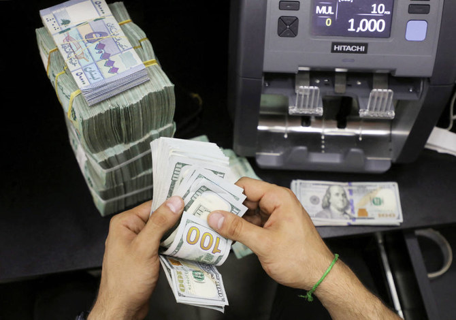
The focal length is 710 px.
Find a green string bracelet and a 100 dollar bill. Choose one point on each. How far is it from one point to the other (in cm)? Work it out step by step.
Green string bracelet: at (319, 281), depth ≈ 78.5 cm
100 dollar bill: at (349, 201), depth ≈ 93.0 cm
Offset in the image plane ≈ 9.9 cm
Depth offset = 93.0 − 78.5 = 14.5 cm
Straight-line distance = √(offset in the image plane² + depth offset²) = √(9.9² + 14.5²) = 17.6 cm
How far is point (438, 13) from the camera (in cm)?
78.3
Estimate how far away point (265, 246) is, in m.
0.761
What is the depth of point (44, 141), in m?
0.986
